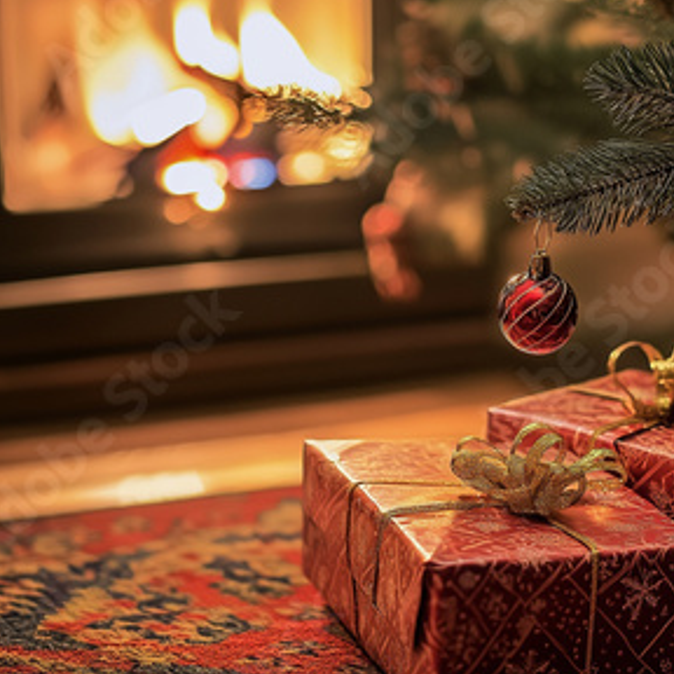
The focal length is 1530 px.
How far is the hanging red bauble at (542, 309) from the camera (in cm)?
136.0
